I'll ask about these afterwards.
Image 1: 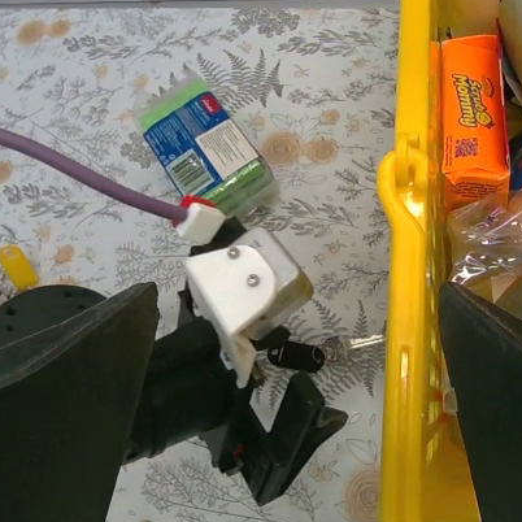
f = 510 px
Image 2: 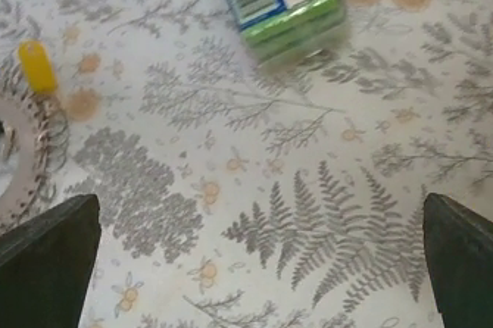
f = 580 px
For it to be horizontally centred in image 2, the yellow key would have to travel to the right.
